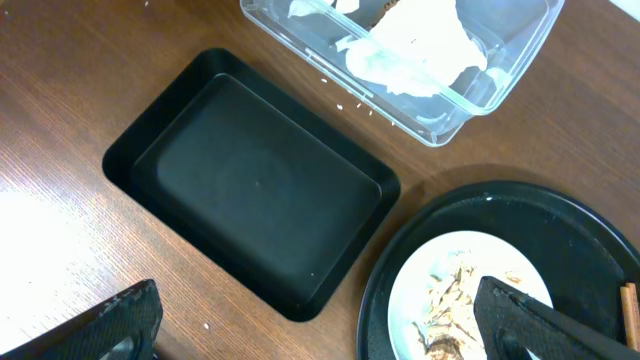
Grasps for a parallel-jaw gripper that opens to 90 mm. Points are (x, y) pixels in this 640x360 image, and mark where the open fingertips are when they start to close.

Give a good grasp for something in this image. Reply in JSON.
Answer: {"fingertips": [[285, 128], [305, 99]]}

